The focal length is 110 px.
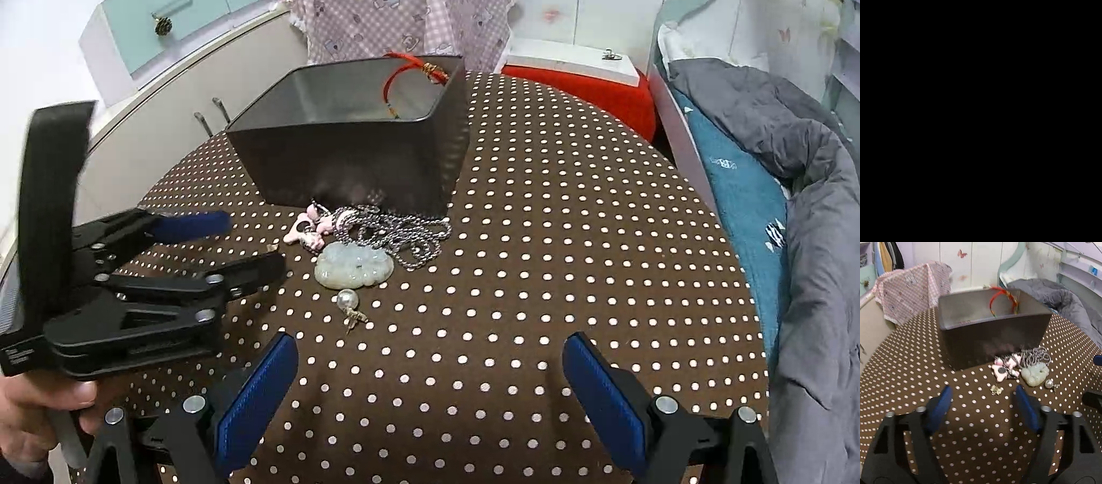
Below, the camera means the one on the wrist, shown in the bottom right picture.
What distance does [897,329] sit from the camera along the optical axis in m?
0.209

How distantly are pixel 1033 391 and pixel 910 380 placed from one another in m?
0.161

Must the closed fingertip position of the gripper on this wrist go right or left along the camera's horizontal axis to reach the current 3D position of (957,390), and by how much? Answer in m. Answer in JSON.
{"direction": "left", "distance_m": 0.030}

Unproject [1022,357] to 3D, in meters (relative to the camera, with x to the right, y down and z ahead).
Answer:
(0.057, -0.008, 0.152)

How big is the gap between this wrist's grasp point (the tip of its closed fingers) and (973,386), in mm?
12

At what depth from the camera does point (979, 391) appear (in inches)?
5.17

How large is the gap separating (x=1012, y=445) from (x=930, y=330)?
22.3 centimetres

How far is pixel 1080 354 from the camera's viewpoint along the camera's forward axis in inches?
6.55

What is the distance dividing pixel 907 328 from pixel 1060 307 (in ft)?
3.907

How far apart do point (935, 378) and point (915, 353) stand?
0.065m

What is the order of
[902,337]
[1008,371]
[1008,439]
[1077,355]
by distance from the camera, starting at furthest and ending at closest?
1. [902,337]
2. [1077,355]
3. [1008,371]
4. [1008,439]

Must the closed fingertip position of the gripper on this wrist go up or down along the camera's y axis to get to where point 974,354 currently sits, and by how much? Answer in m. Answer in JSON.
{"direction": "up", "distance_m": 0.038}

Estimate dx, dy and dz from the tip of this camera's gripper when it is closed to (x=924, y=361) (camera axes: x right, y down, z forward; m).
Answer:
(-0.087, -0.030, 0.026)

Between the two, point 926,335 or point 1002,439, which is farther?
point 926,335

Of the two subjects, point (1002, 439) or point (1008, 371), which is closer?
point (1002, 439)

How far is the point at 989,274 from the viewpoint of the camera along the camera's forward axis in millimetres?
1211

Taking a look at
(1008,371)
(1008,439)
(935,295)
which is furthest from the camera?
(935,295)

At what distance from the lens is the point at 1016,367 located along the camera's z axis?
15.1 centimetres

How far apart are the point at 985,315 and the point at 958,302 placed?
0.058 metres

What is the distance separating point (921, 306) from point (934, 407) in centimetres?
88.4

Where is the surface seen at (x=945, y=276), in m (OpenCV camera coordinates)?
(-0.384, -0.913, 0.924)

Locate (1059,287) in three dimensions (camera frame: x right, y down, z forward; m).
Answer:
(1.024, -0.964, 0.982)

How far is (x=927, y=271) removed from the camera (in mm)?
530

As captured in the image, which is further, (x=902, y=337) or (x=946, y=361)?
(x=902, y=337)

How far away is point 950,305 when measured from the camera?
0.157 meters

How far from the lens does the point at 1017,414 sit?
113 millimetres

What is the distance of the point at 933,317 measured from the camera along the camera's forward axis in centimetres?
22.9
